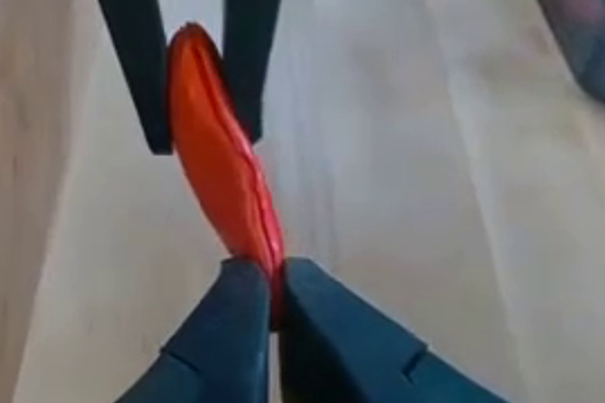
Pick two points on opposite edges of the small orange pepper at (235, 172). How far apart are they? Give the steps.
True size ≈ 1.1 cm
Endpoints: (194, 189), (259, 163)
Size in the image = √((259 - 194)² + (189 - 163)²) = 70 px
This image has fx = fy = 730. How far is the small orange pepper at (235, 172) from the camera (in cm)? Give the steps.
Distance = focal length · true size / size in the image = 730 · 1.1 / 70 = 11.5 cm
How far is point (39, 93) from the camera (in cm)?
26.4
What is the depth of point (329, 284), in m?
0.09
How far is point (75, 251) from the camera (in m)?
0.22
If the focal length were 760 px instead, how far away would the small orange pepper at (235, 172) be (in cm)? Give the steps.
Distance = focal length · true size / size in the image = 760 · 1.1 / 70 = 11.9 cm
